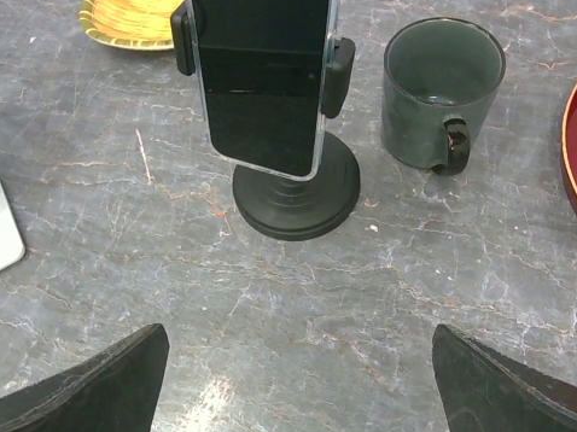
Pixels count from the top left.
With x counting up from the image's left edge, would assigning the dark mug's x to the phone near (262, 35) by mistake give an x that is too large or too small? Too large
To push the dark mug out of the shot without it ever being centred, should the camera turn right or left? Left
